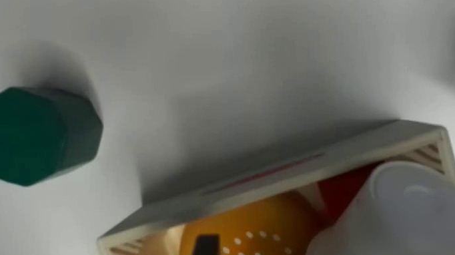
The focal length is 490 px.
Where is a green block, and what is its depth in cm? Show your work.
Pixel: (39, 126)
Edge pixels: (20, 88), (54, 175)
Apparent size = sqrt((54 - 20)**2 + (175 - 88)**2) = 93 px
Actual size ~ 3.5 cm
Depth = focal length * actual size / apparent size = 490 * 3.5 / 93 = 18.4 cm
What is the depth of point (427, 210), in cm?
14.1
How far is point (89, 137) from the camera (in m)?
0.21
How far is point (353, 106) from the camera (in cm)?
22.6
